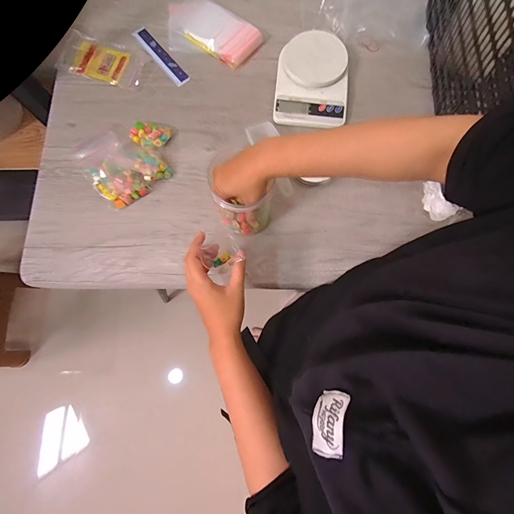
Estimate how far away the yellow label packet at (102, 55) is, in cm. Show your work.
Edge pixels: (63, 49), (141, 72)
Actual size ≈ 15.5 cm
Size in the image = √((141 − 63)² + (72 − 49)²) = 81 px
Focal length ≈ 290 px
Distance = focal length × actual size ÷ size in the image = 290 × 15.5 ÷ 81 = 55.5 cm
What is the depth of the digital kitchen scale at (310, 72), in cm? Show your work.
Edge pixels: (313, 29), (313, 128)
Actual size ≈ 18.0 cm
Size in the image = 128 − 29 = 99 px
Distance = focal length × actual size ÷ size in the image = 290 × 18.0 ÷ 99 = 52.7 cm
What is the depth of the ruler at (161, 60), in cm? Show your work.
Edge pixels: (137, 30), (185, 83)
Actual size ≈ 14.1 cm
Size in the image = √((185 − 137)² + (83 − 30)²) = 72 px
Distance = focal length × actual size ÷ size in the image = 290 × 14.1 ÷ 72 = 56.8 cm
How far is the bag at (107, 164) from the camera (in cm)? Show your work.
Edge pixels: (93, 136), (130, 204)
Actual size ≈ 13.2 cm
Size in the image = √((130 − 93)² + (204 − 136)²) = 77 px
Distance = focal length × actual size ÷ size in the image = 290 × 13.2 ÷ 77 = 49.7 cm
